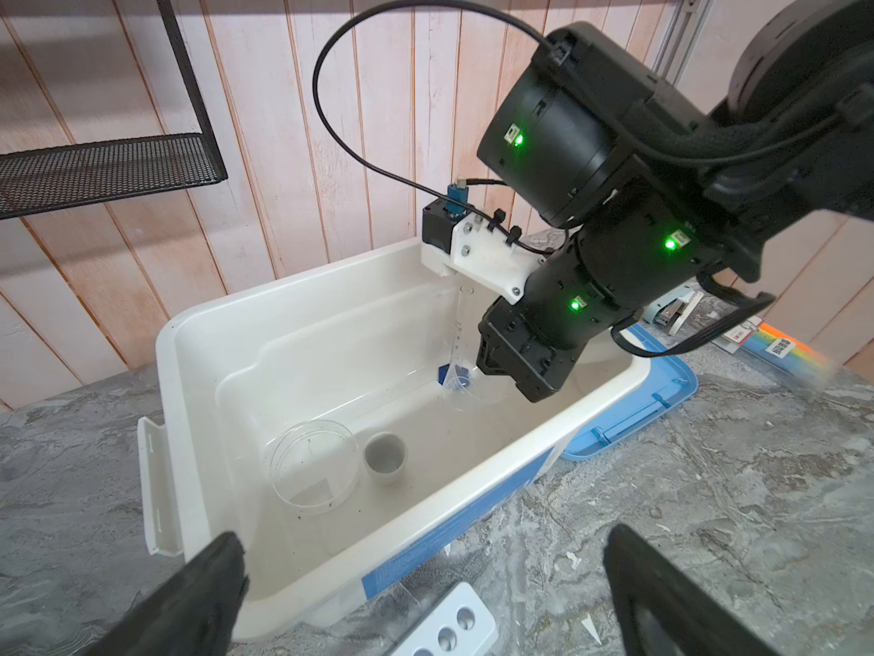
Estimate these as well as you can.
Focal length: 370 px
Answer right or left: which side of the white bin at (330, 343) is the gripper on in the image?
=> Right.
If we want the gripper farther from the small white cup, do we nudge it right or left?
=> Right.
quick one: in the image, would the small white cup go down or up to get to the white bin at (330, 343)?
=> Up.
